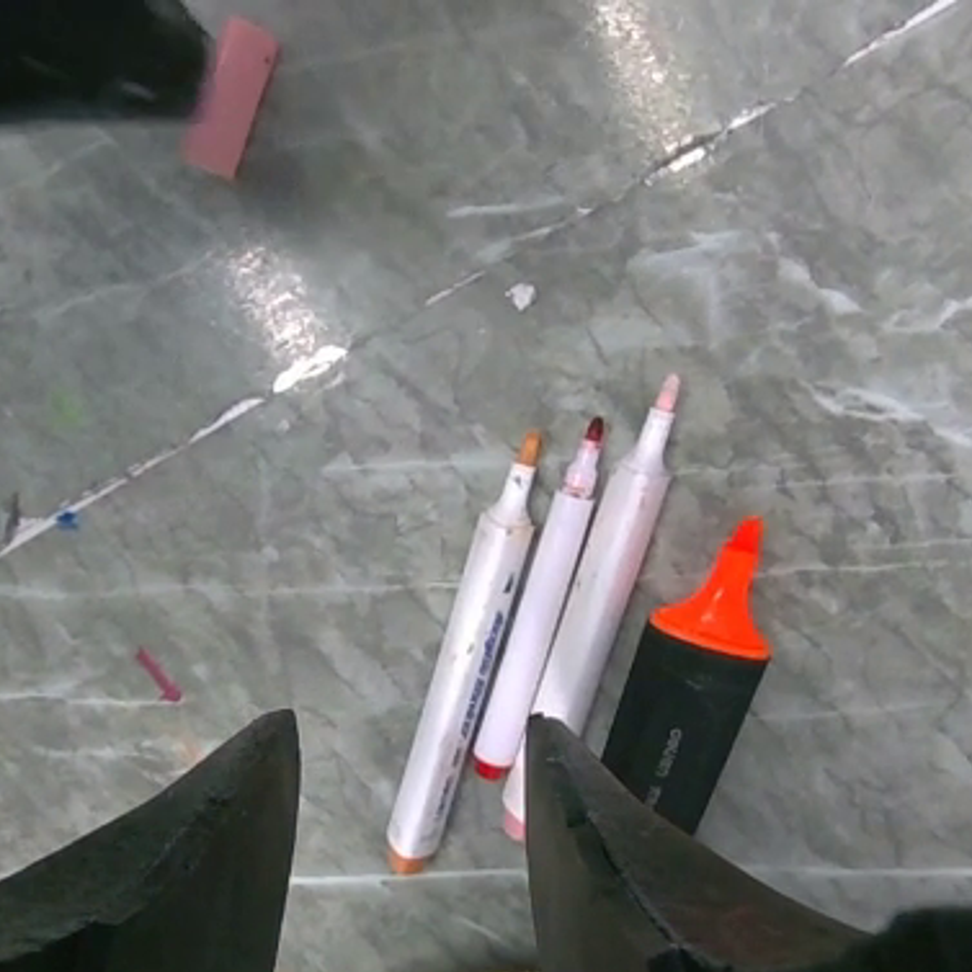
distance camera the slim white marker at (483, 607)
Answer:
22.9cm.
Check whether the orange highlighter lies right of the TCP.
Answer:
Yes.
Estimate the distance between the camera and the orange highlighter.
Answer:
21.6cm.
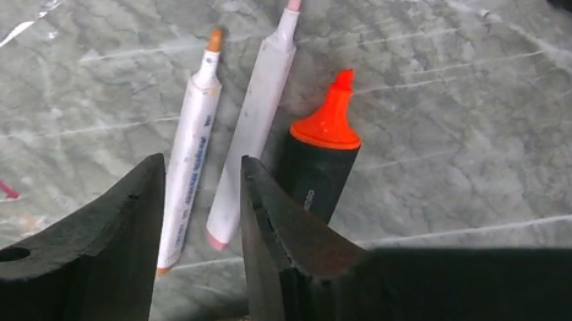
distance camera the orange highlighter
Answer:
17.5cm.
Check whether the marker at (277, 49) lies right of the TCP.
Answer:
Yes.
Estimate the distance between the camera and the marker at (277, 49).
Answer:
16.9cm.
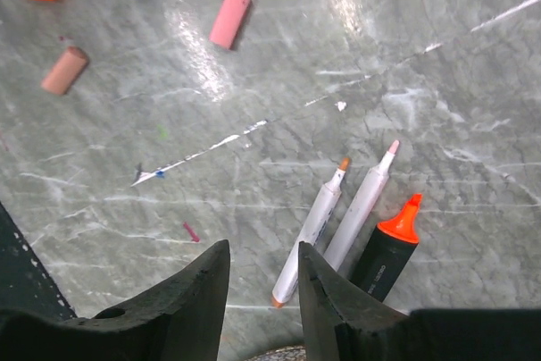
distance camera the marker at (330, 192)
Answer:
21.2cm.
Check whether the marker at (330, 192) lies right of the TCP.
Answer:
Yes.
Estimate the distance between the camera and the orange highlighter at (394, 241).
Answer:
20.9cm.
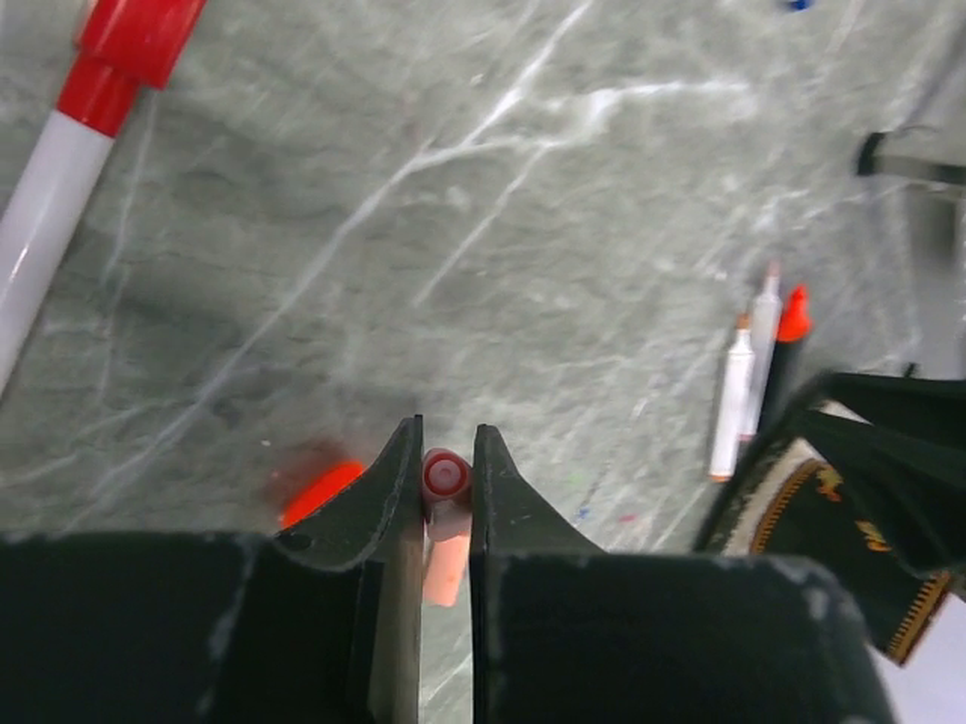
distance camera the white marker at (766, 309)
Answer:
29.4cm.
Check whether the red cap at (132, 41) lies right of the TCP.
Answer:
No.
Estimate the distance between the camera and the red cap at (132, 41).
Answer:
9.0cm.
